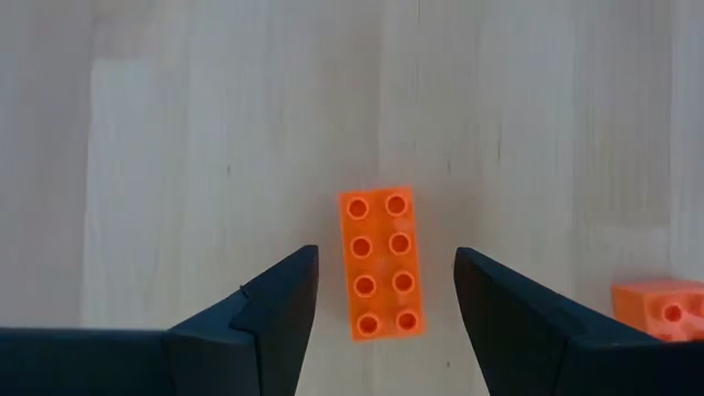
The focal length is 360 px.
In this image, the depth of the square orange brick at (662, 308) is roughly 15 centimeters.
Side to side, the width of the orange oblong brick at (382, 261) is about 3 centimeters.
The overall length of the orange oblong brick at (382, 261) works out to 6 centimeters.
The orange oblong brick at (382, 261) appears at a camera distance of 15 centimeters.
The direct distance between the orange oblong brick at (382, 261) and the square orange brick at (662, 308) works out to 12 centimeters.
